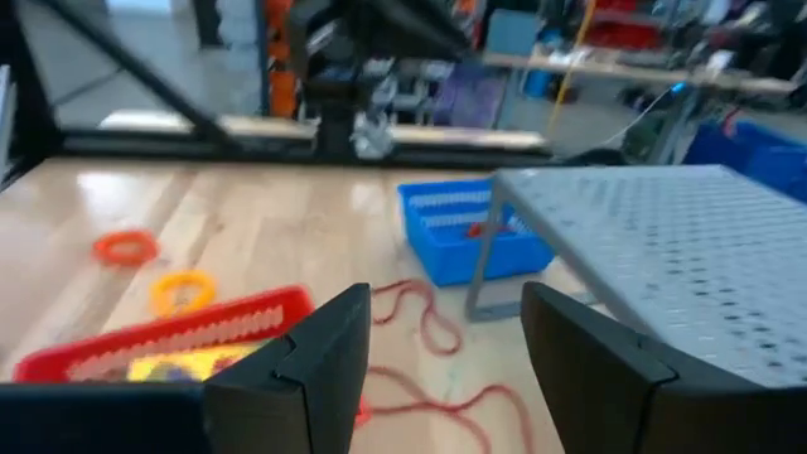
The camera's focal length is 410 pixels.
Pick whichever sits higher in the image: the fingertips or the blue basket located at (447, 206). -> The blue basket located at (447, 206).
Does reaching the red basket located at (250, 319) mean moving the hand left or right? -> Left.
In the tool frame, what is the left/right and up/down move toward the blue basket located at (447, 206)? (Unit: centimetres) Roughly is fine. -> 3 centimeters right / 8 centimeters down.
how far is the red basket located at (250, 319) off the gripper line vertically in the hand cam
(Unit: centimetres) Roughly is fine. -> 9 centimeters down.
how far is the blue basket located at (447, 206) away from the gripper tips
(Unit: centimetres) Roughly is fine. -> 35 centimeters.
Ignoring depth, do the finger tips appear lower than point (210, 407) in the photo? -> No.
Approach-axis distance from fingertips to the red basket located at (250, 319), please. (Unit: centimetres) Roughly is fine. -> 13 centimeters.
